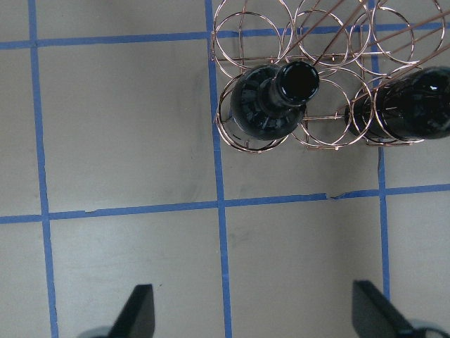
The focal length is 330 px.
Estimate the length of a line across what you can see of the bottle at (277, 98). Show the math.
Actual size: about 6.8 cm
Edges: (239, 78), (303, 113)
Apparent size = sqrt((303 - 239)^2 + (113 - 78)^2) = 73 px
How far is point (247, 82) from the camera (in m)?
0.29
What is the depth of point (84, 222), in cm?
45.5
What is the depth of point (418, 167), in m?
0.48
